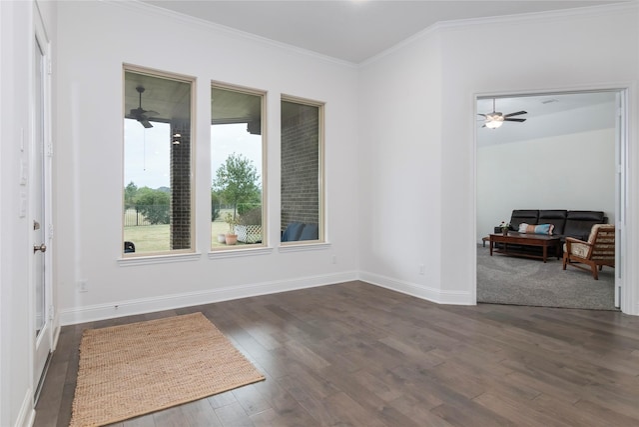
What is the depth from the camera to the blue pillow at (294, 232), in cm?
481.6
